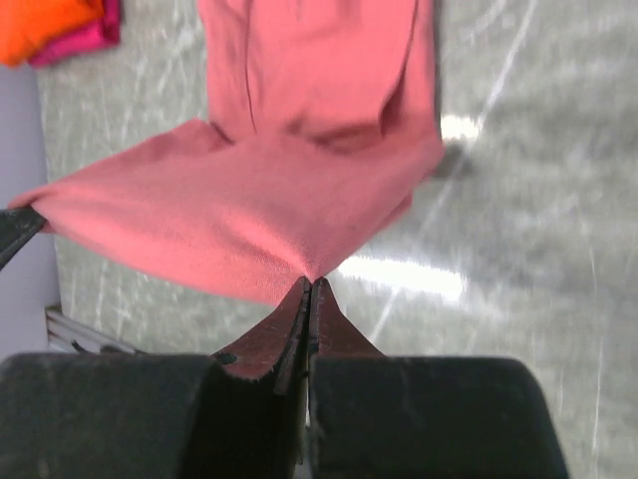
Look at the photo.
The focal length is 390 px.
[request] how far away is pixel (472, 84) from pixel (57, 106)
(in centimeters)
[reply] 62.4
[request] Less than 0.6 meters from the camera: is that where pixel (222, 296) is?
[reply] yep
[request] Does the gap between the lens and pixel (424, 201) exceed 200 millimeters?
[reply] yep
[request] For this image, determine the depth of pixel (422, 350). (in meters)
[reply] 0.347
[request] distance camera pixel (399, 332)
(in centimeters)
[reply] 35.6
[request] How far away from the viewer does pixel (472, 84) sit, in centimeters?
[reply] 29.4
